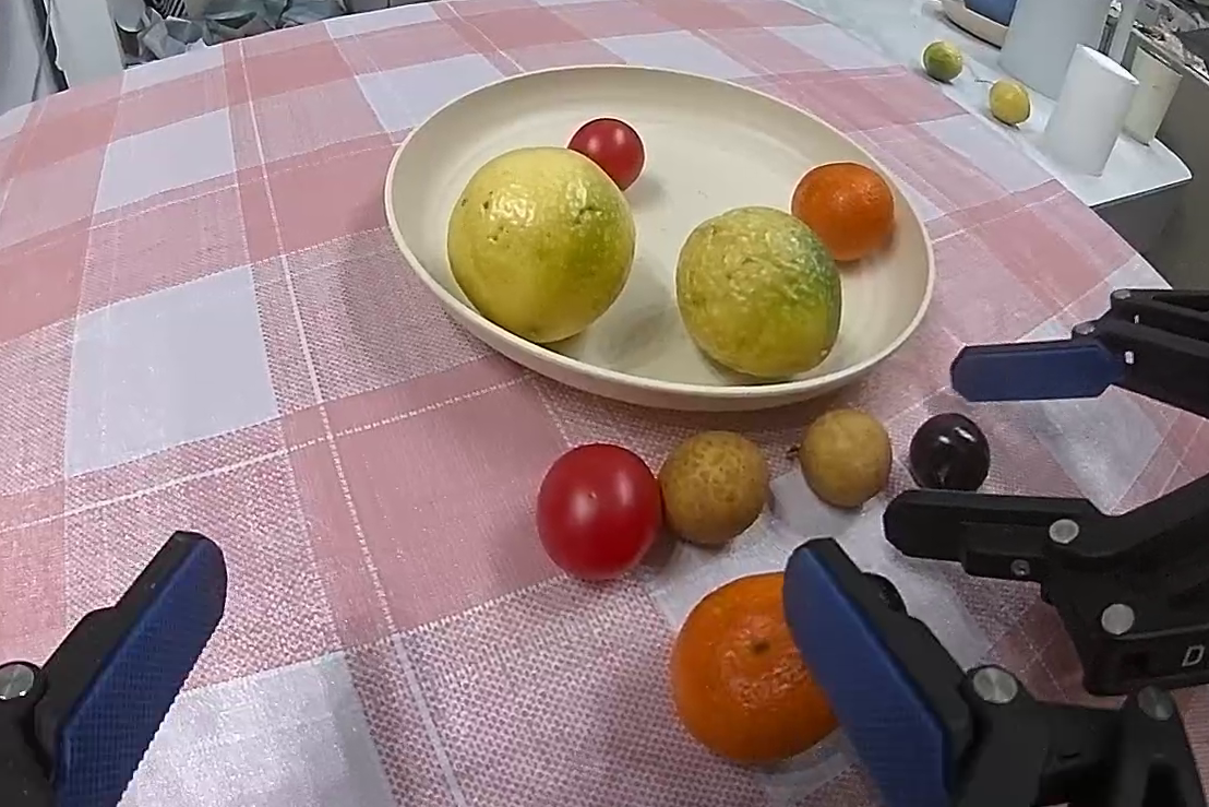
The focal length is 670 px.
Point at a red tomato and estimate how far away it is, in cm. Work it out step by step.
Pixel: (597, 514)
Opposite edges: (599, 444), (599, 579)
Apparent span = 579 − 444 = 135 px
Physical span ≈ 3.6 cm
Depth = focal length × physical span / apparent span = 670 × 3.6 / 135 = 17.9 cm
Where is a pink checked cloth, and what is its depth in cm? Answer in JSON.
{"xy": [421, 790], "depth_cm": 13.8}
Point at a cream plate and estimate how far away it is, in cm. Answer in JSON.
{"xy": [725, 144], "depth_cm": 33.2}
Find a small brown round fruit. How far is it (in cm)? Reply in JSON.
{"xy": [718, 475], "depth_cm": 17.0}
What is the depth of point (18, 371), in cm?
22.9
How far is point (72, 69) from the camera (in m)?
1.08
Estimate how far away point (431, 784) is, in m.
0.14
